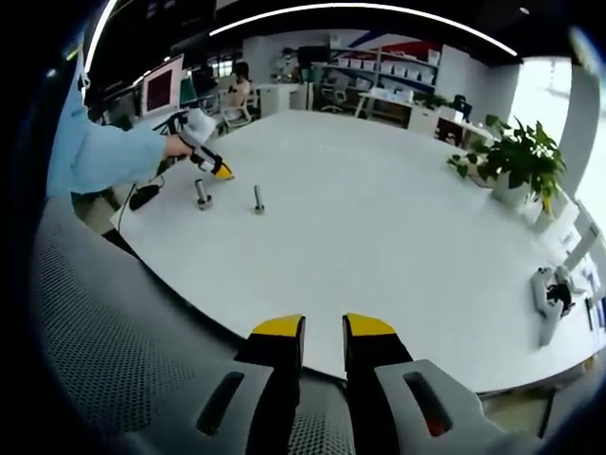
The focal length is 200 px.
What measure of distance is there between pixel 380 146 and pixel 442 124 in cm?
338.7

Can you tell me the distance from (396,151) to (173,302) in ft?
2.641

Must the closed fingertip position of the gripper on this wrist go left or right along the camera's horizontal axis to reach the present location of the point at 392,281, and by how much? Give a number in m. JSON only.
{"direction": "right", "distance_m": 0.106}

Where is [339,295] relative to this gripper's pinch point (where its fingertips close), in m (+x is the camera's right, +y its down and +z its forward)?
(0.020, 0.043, 0.145)

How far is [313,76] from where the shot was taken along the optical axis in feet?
10.521

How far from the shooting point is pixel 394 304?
262 mm

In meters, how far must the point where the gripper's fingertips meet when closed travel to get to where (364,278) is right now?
0.179

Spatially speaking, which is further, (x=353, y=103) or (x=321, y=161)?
(x=353, y=103)

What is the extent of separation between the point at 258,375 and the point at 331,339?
0.200 meters

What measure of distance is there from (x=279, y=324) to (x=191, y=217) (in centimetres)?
38.9

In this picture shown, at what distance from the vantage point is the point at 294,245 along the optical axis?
0.337 metres

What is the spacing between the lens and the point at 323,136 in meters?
0.754

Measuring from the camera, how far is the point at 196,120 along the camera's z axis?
0.331 m

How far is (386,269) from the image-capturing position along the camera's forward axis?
1.005 feet

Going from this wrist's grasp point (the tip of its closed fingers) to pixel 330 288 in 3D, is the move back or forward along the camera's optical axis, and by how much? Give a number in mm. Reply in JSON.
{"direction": "forward", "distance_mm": 153}

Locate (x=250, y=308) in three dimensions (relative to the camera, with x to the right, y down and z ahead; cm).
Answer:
(-9.2, 11.4, 24.9)

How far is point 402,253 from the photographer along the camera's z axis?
33.2 cm

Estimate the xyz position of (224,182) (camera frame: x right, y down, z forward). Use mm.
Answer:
(-244, -115, 479)

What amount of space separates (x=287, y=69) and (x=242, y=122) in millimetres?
3202

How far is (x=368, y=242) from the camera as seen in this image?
0.349 m

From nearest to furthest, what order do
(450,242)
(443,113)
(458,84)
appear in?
(450,242), (443,113), (458,84)

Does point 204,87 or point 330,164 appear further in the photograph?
point 204,87

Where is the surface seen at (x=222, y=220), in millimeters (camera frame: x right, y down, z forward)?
(-194, -12, 374)

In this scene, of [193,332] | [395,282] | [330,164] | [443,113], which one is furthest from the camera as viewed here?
[443,113]

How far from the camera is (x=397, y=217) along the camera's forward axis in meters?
0.402

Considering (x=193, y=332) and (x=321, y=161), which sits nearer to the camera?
(x=193, y=332)

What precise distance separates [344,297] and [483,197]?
62.0cm
